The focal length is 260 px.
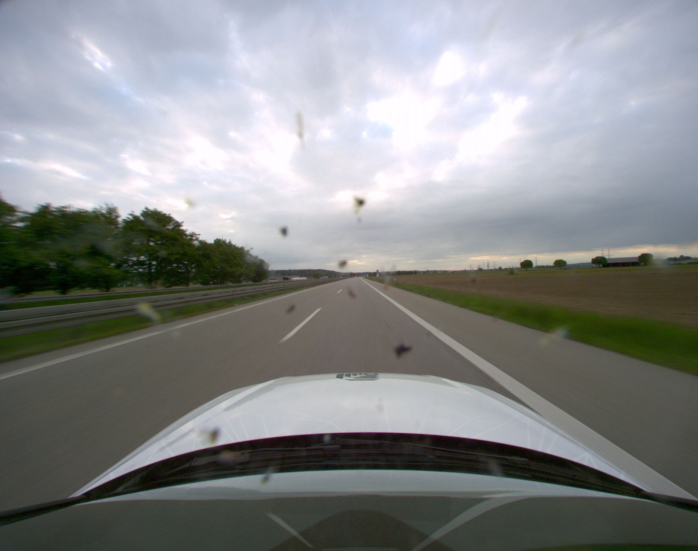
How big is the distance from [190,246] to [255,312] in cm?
3588

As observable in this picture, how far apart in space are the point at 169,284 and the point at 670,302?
62.8 metres

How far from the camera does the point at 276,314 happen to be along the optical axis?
1100 centimetres

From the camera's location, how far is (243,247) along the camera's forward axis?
65.8 m

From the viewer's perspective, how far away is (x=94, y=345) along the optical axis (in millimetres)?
6213

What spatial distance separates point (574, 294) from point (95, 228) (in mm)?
56620

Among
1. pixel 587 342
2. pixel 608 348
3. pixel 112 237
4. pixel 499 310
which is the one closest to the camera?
pixel 608 348

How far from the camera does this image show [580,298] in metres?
29.4

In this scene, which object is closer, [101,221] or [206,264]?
[101,221]

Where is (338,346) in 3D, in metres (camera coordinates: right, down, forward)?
(-0.35, 1.60, 5.84)

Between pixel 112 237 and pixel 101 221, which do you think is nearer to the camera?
pixel 112 237

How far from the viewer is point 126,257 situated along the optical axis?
31.8 m

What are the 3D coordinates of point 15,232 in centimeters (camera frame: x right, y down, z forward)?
(-2599, -315, 2005)

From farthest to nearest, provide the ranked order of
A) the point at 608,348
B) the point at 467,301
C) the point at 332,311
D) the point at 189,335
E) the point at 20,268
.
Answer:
1. the point at 20,268
2. the point at 467,301
3. the point at 332,311
4. the point at 189,335
5. the point at 608,348

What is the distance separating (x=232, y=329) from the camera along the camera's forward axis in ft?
26.1

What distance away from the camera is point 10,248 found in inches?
780

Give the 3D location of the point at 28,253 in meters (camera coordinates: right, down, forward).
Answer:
(-25.60, -1.57, 20.53)

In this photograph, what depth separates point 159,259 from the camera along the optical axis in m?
35.9

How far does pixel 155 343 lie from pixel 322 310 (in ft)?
21.4

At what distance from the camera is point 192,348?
582 centimetres

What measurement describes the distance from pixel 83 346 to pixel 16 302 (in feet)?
36.8

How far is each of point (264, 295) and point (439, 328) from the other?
16087mm

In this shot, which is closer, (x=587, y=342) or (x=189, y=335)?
(x=587, y=342)
